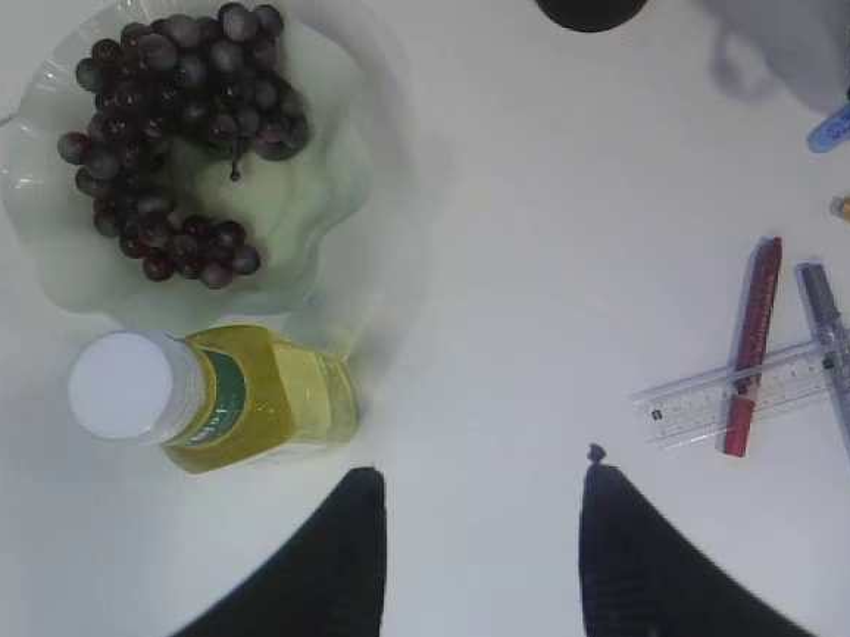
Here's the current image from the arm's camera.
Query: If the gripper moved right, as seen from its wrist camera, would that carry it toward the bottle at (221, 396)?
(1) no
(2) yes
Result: 1
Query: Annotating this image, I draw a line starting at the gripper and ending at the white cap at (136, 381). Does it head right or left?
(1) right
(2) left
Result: 2
